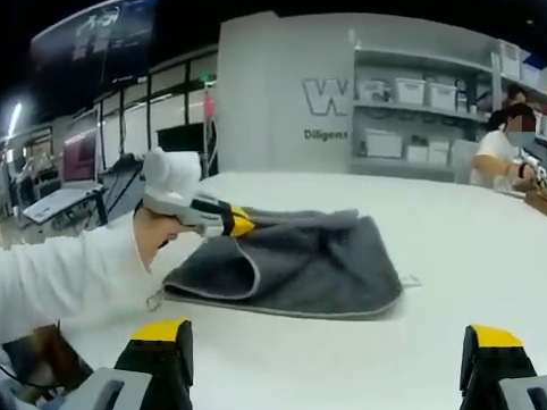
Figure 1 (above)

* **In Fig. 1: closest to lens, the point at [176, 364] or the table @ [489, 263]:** point at [176, 364]
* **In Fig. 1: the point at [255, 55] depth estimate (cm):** 257
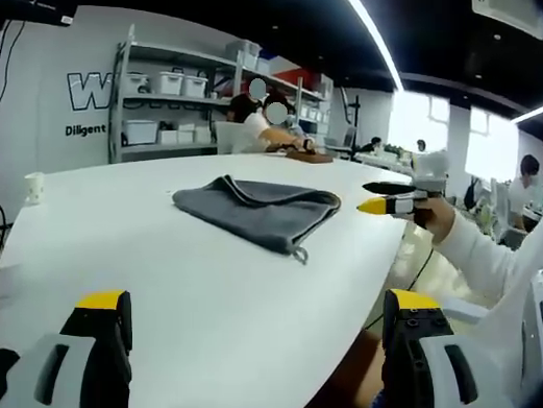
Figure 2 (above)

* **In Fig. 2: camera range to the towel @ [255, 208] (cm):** 54
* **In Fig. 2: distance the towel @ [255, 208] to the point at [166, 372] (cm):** 43
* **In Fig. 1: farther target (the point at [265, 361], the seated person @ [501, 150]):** seated person @ [501, 150]
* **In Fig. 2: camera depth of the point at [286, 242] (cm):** 38
